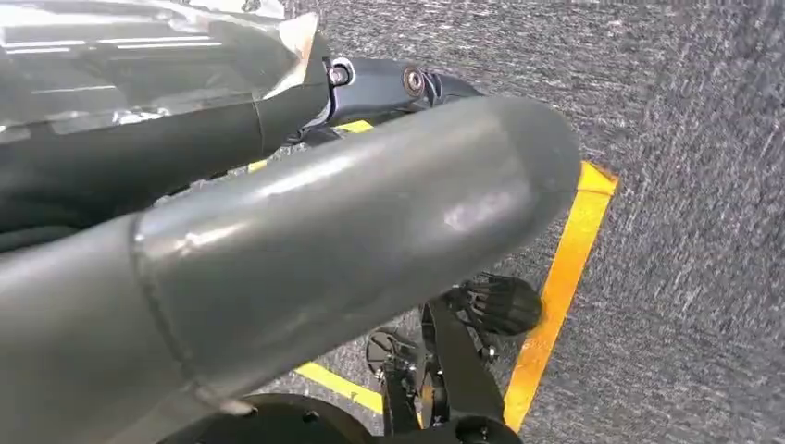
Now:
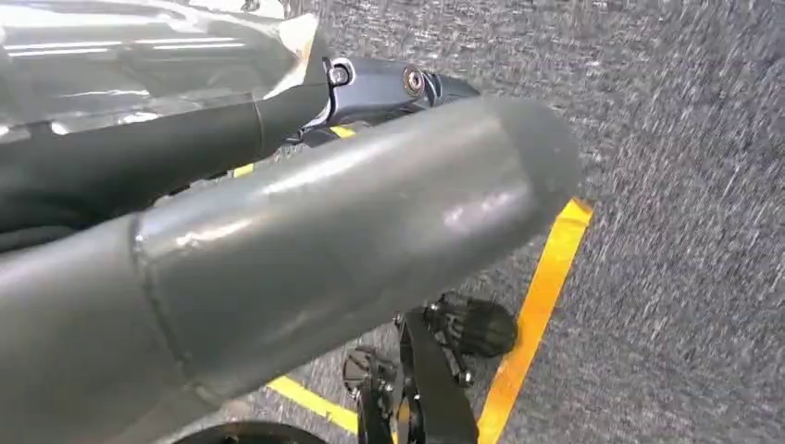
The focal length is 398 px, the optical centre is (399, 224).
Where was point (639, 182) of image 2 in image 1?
[667, 146]
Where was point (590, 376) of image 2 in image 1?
[618, 351]
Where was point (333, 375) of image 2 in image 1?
[357, 357]
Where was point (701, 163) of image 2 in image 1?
[736, 122]
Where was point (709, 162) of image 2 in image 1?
[745, 120]
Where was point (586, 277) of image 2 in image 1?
[612, 249]
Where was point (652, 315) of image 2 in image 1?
[683, 286]
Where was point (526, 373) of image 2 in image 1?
[552, 349]
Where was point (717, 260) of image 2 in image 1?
[755, 225]
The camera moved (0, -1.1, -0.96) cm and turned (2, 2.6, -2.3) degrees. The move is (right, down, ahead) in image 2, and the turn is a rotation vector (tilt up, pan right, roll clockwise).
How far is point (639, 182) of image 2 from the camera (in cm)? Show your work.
Match in image 1: (667, 146)
Lens distortion: small
With the camera's turn undone = (667, 146) rotated by (-2, -2.6, 2.3) degrees = (643, 172)
Shift in y = 172 - 182 = -10 px
Pixels from centre = 172 - 224 = -52 px
Depth = (focal length * move down - pixels from centre * move ahead) / shift = (398 * (-1.1) - (-52) * (-0.96)) / (-10) = (-437.8 - 49.92) / (-10) = -487.72 / (-10) = 48.8 cm
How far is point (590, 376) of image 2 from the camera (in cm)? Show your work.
Match in image 1: (618, 351)
Lens distortion: small
With the camera's turn undone = (618, 351) rotated by (-2, -2.6, 2.3) degrees = (592, 372)
Shift in y = 372 - 376 = -4 px, too small to triangulate
Depth: about 56.4 cm
